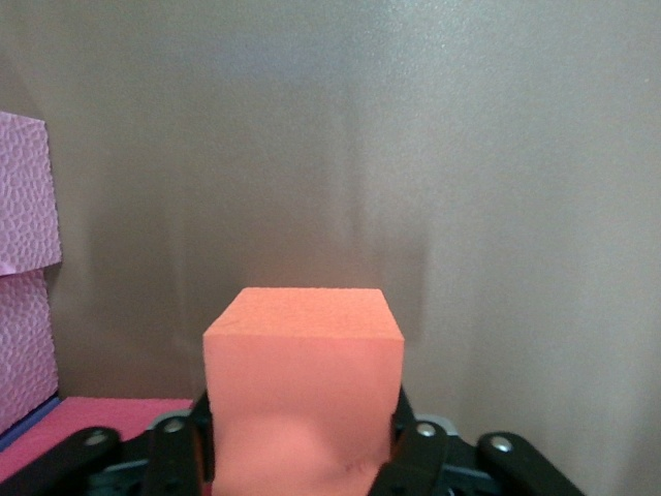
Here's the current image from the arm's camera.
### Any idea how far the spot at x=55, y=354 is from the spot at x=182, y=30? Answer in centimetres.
15.2 centimetres

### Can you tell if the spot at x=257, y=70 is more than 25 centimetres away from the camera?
no

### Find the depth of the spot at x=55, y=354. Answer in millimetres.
180 millimetres

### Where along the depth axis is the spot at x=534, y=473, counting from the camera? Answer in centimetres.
9.5 centimetres

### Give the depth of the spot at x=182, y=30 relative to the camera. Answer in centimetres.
15.7 centimetres

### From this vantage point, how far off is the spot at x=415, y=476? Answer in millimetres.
88 millimetres

